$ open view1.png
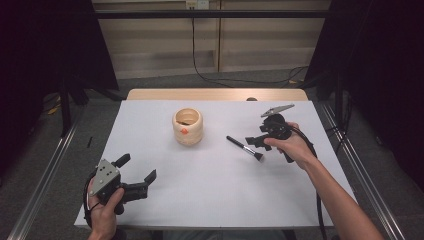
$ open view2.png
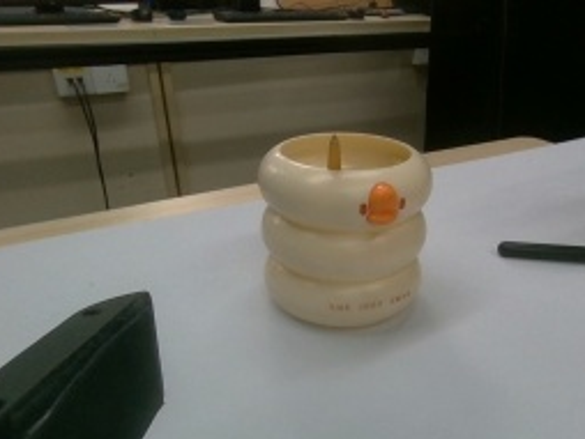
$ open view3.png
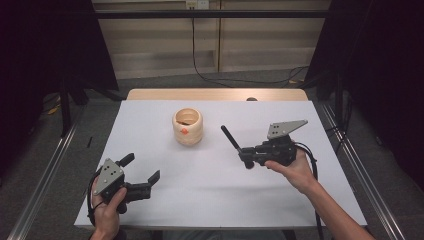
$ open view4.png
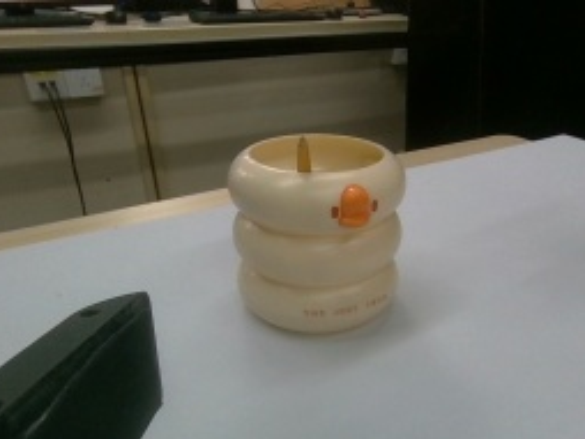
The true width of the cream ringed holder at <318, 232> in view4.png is 96 mm.
